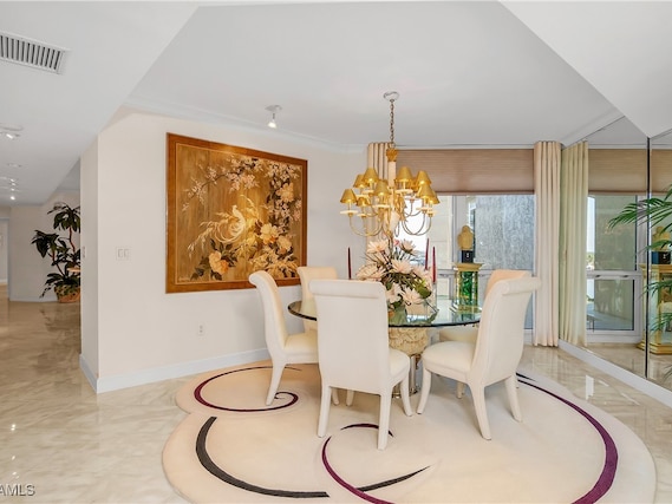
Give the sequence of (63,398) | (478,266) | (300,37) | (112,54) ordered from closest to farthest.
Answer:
(112,54), (300,37), (63,398), (478,266)

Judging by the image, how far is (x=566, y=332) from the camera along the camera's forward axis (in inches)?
197

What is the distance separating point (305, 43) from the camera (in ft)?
8.67

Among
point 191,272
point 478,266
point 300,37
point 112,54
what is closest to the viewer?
point 112,54

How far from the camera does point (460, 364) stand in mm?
2694

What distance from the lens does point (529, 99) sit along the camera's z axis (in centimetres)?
371

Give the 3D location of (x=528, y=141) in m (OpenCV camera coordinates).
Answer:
(2.36, -1.36, 5.11)

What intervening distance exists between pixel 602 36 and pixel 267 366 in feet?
12.1

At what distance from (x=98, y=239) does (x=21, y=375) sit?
164 centimetres

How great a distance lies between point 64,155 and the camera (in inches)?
156

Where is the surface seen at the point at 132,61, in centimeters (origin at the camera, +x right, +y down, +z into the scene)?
(-103, -96, 208)

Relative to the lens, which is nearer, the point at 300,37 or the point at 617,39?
the point at 617,39

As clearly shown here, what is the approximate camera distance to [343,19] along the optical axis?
2364mm

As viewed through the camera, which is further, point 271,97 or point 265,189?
point 265,189

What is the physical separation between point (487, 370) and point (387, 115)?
2.64 meters

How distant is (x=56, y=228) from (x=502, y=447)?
9.45 metres

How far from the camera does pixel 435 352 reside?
9.48 ft

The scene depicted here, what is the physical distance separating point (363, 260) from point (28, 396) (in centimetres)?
360

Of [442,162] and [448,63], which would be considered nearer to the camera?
[448,63]

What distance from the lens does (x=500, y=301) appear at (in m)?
2.52

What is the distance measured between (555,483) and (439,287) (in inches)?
144

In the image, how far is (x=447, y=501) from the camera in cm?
194

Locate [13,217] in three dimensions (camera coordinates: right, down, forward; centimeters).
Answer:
(-722, -77, 917)
